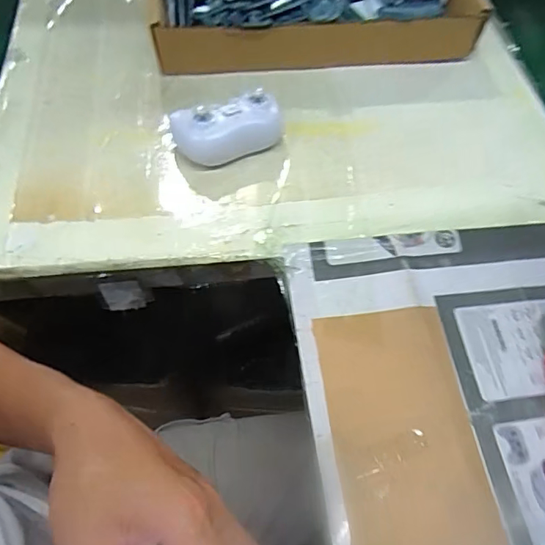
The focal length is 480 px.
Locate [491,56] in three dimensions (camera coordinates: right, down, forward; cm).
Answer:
(27.3, -25.6, 61.9)

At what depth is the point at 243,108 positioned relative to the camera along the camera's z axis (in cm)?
51.2

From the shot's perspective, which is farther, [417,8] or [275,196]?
[417,8]

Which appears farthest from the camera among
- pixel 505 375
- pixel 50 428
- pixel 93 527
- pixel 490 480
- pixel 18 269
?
pixel 18 269

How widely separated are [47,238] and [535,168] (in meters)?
0.49

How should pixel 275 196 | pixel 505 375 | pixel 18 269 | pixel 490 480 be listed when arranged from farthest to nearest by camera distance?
pixel 275 196
pixel 18 269
pixel 505 375
pixel 490 480

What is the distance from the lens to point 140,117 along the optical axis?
1.893 feet

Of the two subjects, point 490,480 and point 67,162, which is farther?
point 67,162

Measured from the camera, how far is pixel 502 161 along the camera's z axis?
513 mm

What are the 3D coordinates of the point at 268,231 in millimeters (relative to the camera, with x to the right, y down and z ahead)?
(0, -33, 461)

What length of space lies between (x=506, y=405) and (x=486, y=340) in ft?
0.20

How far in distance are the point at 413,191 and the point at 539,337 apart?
0.19 meters

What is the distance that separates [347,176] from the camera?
0.51m

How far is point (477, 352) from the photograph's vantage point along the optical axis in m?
0.39

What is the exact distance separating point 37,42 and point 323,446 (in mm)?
609

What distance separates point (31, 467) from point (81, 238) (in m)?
0.23

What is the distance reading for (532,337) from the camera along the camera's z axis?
15.73 inches

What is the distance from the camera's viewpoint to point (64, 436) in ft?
0.90

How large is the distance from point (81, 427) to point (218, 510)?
9.4cm

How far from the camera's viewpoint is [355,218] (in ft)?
1.55

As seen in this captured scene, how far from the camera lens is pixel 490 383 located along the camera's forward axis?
0.37 meters

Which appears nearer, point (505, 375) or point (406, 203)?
point (505, 375)

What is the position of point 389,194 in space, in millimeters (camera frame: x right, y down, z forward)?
(120, -73, 491)
